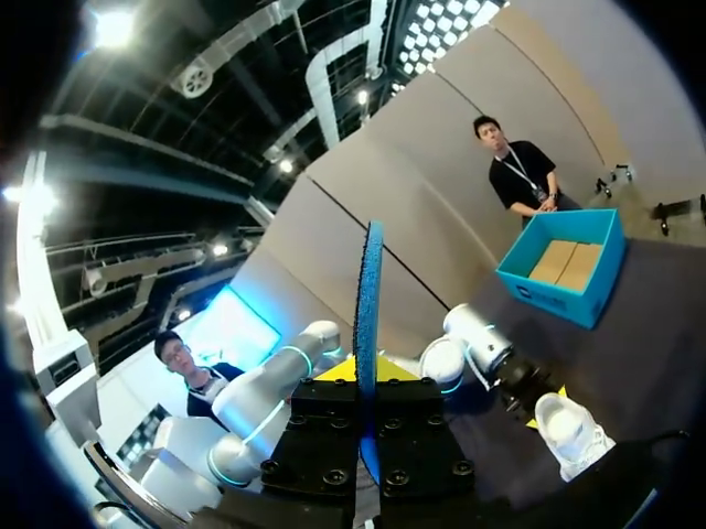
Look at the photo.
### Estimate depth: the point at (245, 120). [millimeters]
Its depth is about 3694 mm.

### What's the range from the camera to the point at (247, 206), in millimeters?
Maybe 5383 mm.

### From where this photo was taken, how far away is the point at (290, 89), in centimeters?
About 371.9 cm.

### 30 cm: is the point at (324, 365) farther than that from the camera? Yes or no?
yes

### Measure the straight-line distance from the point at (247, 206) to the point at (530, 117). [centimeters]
Looks like 614.6 cm.

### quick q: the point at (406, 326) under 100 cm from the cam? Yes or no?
no

